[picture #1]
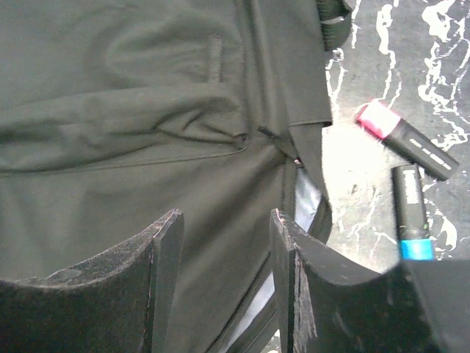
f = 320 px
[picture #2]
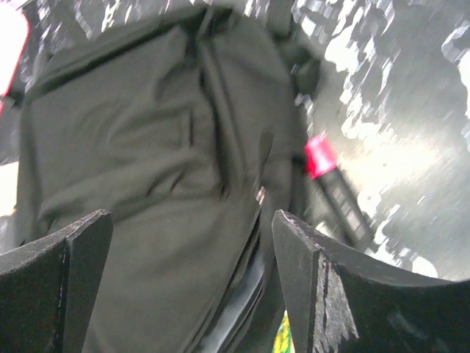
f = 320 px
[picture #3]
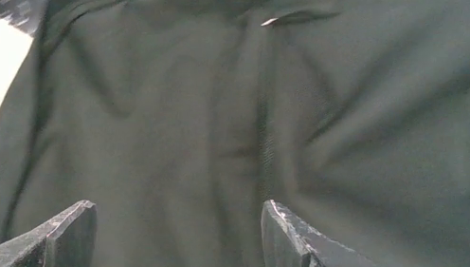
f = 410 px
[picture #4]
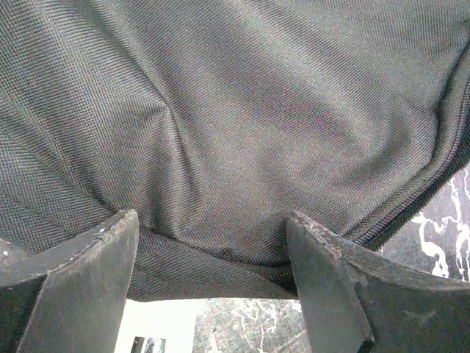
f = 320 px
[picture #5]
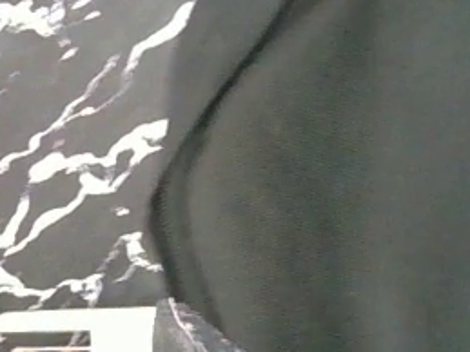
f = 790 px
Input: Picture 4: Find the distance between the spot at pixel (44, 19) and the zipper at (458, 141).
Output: 23.0 cm
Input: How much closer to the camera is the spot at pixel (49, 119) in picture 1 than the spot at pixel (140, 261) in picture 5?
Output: 12.3 cm
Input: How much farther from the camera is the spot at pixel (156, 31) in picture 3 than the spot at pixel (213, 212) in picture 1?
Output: 5.4 cm
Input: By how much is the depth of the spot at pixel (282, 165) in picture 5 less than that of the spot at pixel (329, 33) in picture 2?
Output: 5.3 cm
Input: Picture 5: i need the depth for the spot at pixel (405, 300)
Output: 27.4 cm
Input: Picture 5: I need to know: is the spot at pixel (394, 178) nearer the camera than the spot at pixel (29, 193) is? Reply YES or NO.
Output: YES
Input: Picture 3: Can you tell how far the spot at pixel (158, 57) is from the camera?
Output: 32.1 cm
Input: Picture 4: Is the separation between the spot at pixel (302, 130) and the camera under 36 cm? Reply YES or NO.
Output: YES
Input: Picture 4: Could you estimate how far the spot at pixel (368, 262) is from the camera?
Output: 8.6 cm
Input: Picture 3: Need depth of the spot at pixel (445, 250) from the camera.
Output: 24.8 cm
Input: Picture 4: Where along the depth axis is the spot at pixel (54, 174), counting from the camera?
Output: 14.0 cm
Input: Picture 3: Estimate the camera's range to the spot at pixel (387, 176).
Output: 26.0 cm
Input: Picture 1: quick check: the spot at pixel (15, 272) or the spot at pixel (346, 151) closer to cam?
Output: the spot at pixel (15, 272)
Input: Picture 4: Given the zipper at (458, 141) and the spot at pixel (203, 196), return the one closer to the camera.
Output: the spot at pixel (203, 196)
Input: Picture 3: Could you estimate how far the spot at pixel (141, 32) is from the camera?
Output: 31.6 cm
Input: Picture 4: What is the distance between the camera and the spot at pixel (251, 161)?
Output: 17.3 cm
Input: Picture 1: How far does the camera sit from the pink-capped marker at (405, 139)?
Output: 30.8 cm
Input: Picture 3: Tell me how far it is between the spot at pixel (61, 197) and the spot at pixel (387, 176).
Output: 23.5 cm
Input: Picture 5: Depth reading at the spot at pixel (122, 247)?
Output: 38.5 cm
